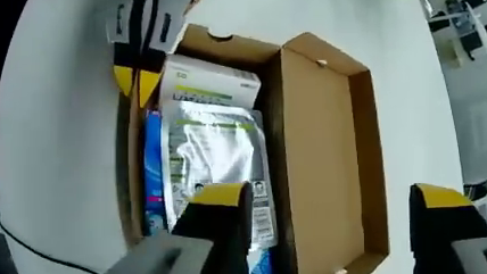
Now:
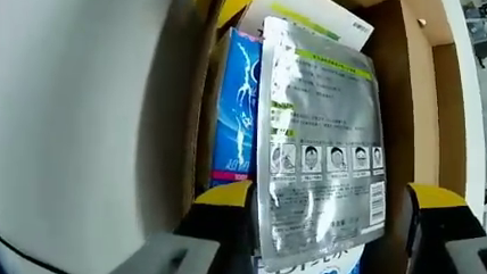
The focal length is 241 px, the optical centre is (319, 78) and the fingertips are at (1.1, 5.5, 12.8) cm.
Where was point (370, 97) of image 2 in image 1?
[251, 143]
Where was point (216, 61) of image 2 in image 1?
[143, 131]
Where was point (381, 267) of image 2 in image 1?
[284, 270]
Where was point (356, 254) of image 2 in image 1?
[255, 257]
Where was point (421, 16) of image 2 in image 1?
[318, 58]
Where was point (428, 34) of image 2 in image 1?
[336, 69]
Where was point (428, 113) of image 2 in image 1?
[327, 141]
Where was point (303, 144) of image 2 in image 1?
[195, 186]
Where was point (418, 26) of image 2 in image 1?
[317, 67]
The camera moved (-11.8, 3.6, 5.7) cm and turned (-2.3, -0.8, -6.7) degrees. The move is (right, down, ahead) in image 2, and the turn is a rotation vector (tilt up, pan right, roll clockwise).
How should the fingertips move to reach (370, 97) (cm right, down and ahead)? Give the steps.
Match in image 1: (251, 143)
Lens distortion: small
Without the rotation = (251, 143) rotated by (2.3, 0.8, 6.7) degrees = (249, 124)
Disparity in x = 249 - 370 = -121 px
Pixels from centre = 249 - 319 = -70 px
Depth = (focal length * move right - pixels from centre * move ahead) / disparity = (241 * (-11.8) - (-70) * 5.7) / (-121) = (-2843.8 - (-399)) / (-121) = -2444.8 / (-121) = 20.2 cm
Right of the camera = (x - centre x) * depth / focal length = (370 - 319) * 20.2 / 241 = 4.3 cm
Down from the camera = (y - centre y) * depth / focal length = (97 - 78) * 20.2 / 241 = 1.6 cm
From the fingertips = (right, down, depth) - fingertips = (4.3, 1.6, 20.2) - (1.1, 5.5, 12.8) = (3.2, -3.9, 7.4) cm
If I closed now, would that point be between the fingertips? no
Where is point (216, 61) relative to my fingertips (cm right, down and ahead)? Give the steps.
Match in image 1: (143, 131)
Lens distortion: too large to triangulate
Depth by eye ~ 13.9 cm
Right of the camera ~ -6.3 cm
Down from the camera ~ -1.0 cm
From the fingertips = (right, down, depth) - fingertips = (-6.3, -1.0, 13.9) - (1.1, 5.5, 12.8) = (-7.4, -6.5, 1.1) cm
If I closed now, would that point be between the fingertips? no
